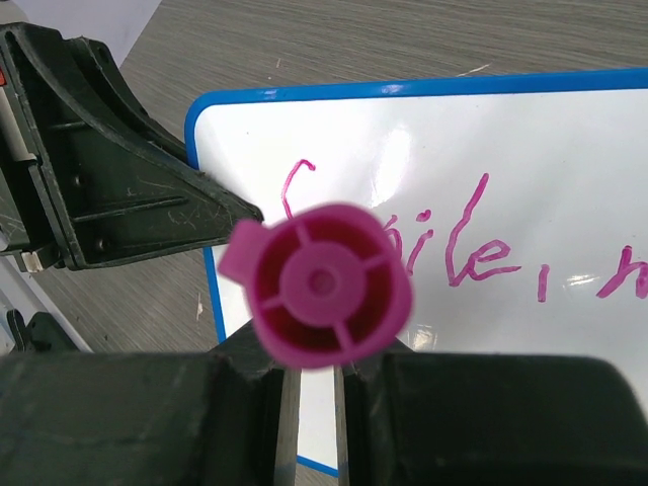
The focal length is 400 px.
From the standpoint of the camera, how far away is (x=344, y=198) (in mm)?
165

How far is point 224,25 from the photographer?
17.10 inches

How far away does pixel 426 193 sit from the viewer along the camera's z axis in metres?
0.15

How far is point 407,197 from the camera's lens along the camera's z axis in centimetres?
15.4

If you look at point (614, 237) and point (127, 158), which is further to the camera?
point (127, 158)

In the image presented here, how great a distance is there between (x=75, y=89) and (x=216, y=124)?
0.06 metres

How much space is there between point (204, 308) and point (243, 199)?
0.18 meters

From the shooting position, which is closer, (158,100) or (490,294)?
(490,294)

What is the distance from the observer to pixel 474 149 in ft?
0.45

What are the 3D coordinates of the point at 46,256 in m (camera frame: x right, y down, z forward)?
(-0.119, 0.006, 0.167)

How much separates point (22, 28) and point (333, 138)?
0.405 feet

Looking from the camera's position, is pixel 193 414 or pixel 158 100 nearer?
pixel 193 414

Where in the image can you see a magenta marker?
(322, 284)

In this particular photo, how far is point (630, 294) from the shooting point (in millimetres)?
132

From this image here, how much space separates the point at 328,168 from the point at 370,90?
1.37 inches

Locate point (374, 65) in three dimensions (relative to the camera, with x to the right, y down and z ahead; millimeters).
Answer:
(41, -151, 336)

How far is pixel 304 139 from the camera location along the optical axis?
16.3 centimetres

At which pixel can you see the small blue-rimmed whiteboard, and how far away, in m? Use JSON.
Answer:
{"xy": [456, 132], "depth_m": 0.138}

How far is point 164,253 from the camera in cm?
18.5
